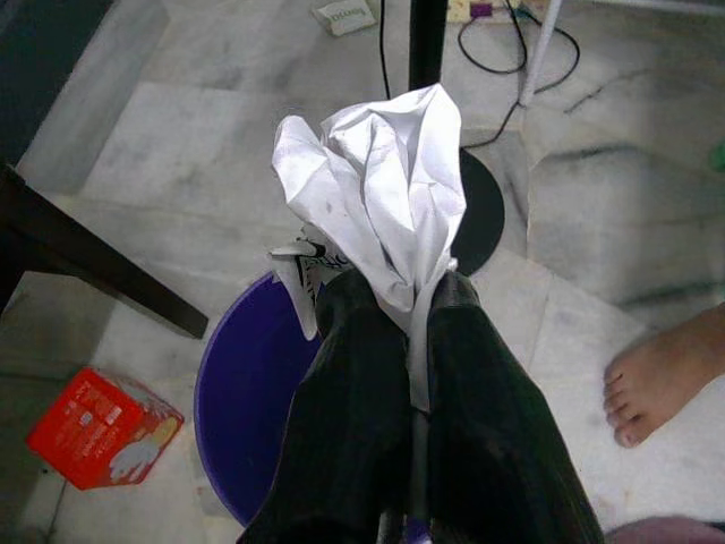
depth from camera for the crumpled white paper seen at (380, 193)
approx. 85 millimetres
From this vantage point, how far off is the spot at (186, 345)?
approx. 738 millimetres
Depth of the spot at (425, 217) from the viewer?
approx. 84 millimetres
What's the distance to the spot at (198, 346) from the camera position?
approx. 737 millimetres
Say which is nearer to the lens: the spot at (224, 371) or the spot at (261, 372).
the spot at (224, 371)
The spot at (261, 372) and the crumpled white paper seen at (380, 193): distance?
approx. 468 millimetres
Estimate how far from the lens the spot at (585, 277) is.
approx. 732 millimetres
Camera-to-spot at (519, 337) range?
approx. 705 millimetres
